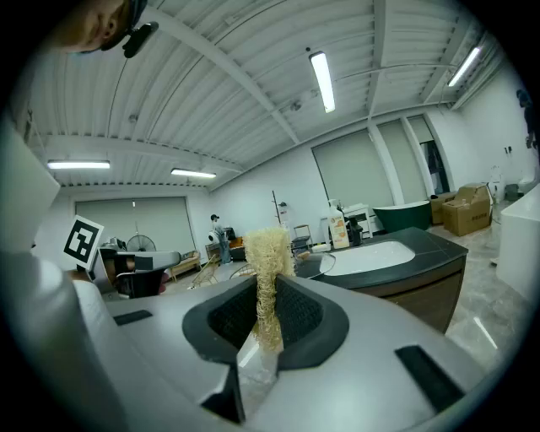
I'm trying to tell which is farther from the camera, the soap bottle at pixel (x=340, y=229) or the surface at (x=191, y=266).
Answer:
The more distant is the surface at (x=191, y=266).
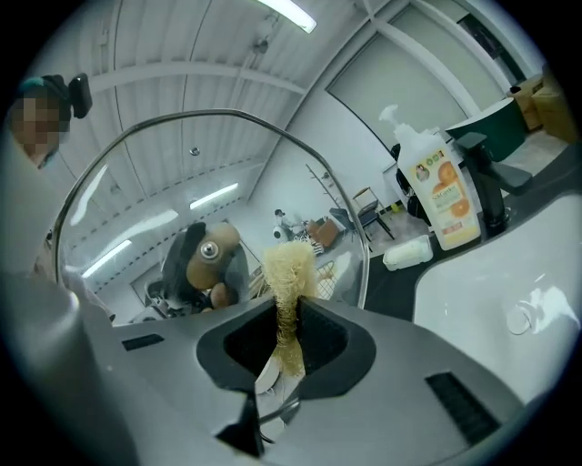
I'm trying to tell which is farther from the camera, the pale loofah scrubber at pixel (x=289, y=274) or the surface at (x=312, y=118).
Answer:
The more distant is the surface at (x=312, y=118).
